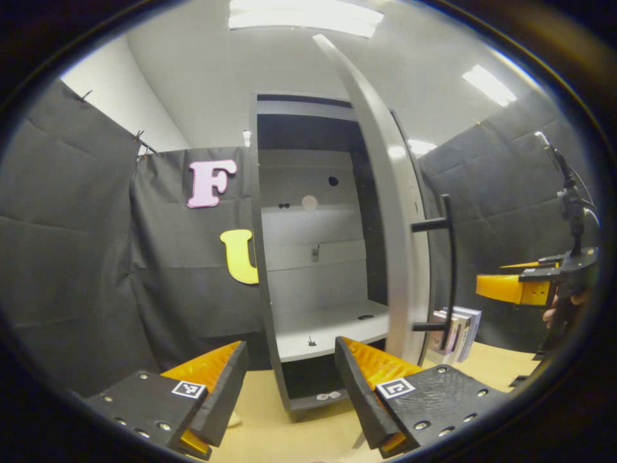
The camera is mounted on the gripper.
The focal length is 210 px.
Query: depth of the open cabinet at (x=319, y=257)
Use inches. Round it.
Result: 26 inches
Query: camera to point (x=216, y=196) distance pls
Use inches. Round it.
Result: 40 inches
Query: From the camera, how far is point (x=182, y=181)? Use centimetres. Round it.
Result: 95 centimetres
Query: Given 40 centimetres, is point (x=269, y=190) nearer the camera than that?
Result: no
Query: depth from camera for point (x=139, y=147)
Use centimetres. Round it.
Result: 86 centimetres
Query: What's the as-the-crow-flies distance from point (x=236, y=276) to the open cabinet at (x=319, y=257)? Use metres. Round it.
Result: 0.48 metres
